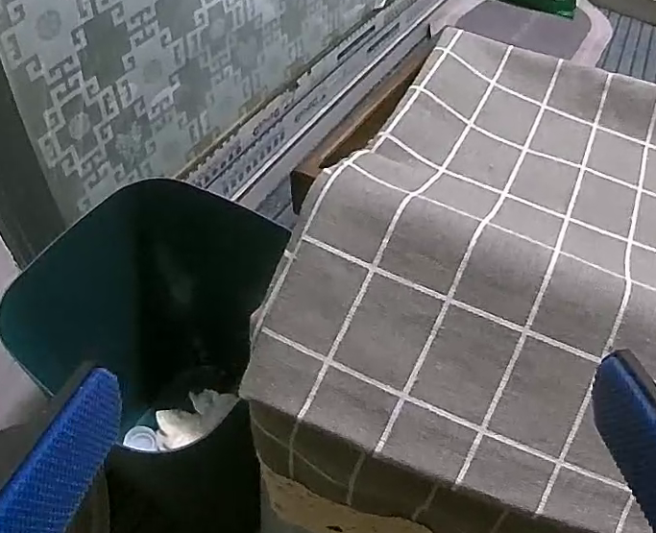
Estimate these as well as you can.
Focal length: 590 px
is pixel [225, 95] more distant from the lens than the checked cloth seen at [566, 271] yes
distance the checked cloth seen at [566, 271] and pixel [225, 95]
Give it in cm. 62.3
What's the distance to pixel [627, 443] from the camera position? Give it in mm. 93
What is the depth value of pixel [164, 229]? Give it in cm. 54.9
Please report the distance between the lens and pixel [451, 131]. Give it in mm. 294
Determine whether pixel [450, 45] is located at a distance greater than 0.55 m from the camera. no
